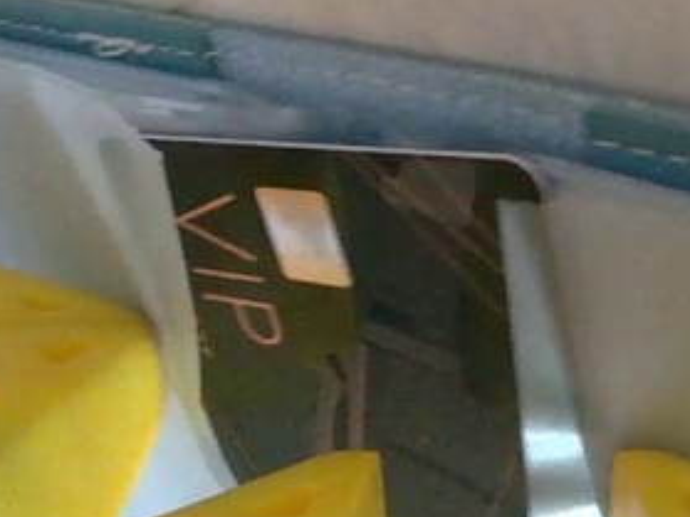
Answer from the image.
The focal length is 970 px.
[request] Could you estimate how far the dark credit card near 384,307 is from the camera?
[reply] approximately 99 mm
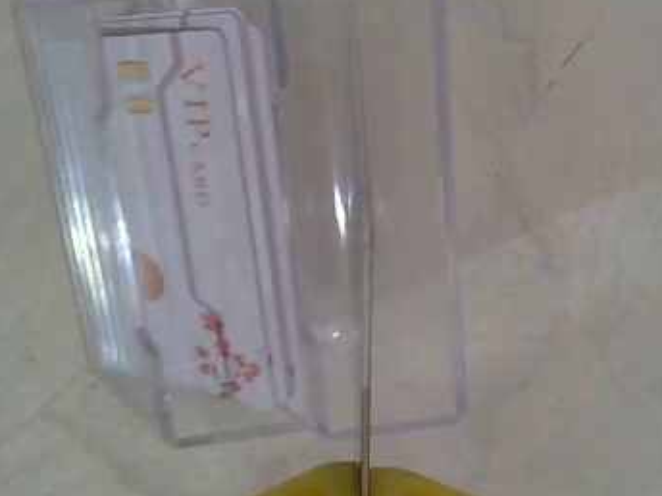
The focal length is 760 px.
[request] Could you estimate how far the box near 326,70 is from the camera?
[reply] approximately 205 mm
